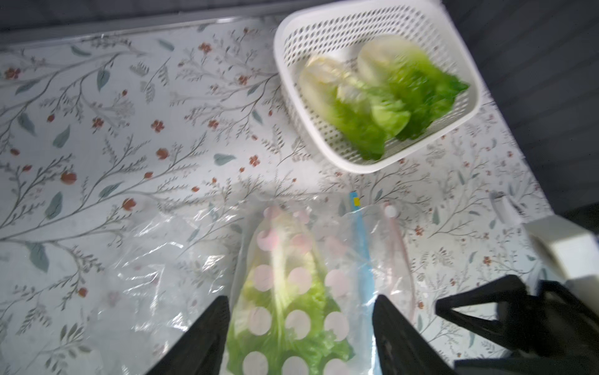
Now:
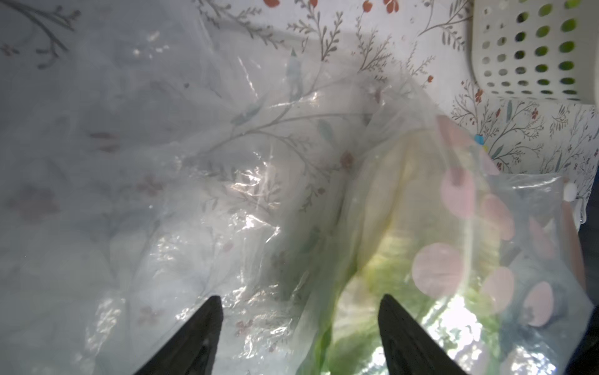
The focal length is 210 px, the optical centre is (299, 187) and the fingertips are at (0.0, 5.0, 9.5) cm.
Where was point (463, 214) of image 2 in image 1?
[269, 248]
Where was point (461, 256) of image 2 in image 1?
[271, 268]
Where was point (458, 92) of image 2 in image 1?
[319, 177]
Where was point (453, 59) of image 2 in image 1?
[307, 164]
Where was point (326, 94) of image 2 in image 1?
[231, 212]
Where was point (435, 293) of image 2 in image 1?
[264, 289]
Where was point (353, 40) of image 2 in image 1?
[239, 185]
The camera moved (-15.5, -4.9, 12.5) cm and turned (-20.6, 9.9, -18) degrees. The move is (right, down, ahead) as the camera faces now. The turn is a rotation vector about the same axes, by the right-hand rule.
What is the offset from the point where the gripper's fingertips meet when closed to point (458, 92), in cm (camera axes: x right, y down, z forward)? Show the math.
Same point in image 1: (319, 177)
Lens distortion: small
Without the rotation = (319, 177) rotated by (20.6, -9.9, 18) degrees = (298, 99)
Shift in x = 298 - 458 = -160 px
Pixels from centre = 298 - 299 = -1 px
Depth = (focal length × move right - pixels from centre × move ahead) / shift = (210 × (-15.5) - (-1) × 12.5) / (-160) = (-3255 - (-12.5)) / (-160) = -3242.5 / (-160) = 20.3 cm
Right of the camera ≈ 15.4 cm
Down from the camera ≈ -8.6 cm
Offset = (right, down, depth) - fingertips = (15.4, -8.6, 20.3) - (0.0, 5.0, 9.5) = (15.4, -13.6, 10.8) cm
If I closed now, would that point be between the fingertips? no
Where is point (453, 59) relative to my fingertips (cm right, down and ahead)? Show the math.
Same point in image 1: (307, 164)
Lens distortion: small
Without the rotation = (307, 164) rotated by (20.6, -9.9, 18) degrees = (290, 80)
Shift in x = 290 - 453 = -163 px
Pixels from centre = 290 - 299 = -9 px
Depth = (focal length × move right - pixels from centre × move ahead) / shift = (210 × (-15.5) - (-9) × 12.5) / (-163) = (-3255 - (-112.5)) / (-163) = -3142.5 / (-163) = 19.3 cm
Right of the camera ≈ 14.2 cm
Down from the camera ≈ -11.0 cm
Offset = (right, down, depth) - fingertips = (14.2, -11.0, 19.3) - (0.0, 5.0, 9.5) = (14.2, -16.0, 9.8) cm
If I closed now, would that point be between the fingertips? no
